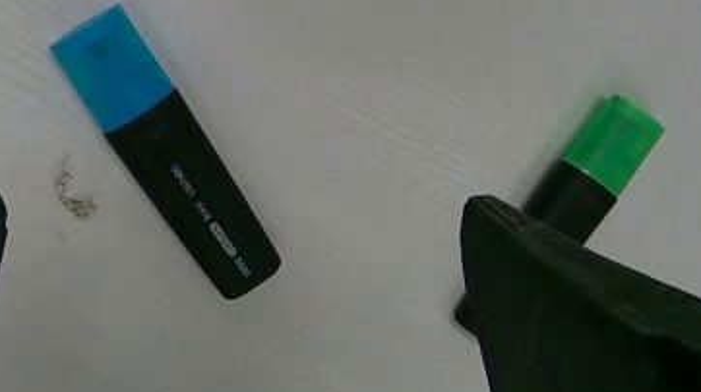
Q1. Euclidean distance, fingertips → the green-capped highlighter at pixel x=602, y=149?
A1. Approximately 184 mm.

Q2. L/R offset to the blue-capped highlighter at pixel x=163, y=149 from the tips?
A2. From here, 24 mm to the left.

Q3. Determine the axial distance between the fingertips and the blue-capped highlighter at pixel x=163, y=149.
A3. The blue-capped highlighter at pixel x=163, y=149: 62 mm.

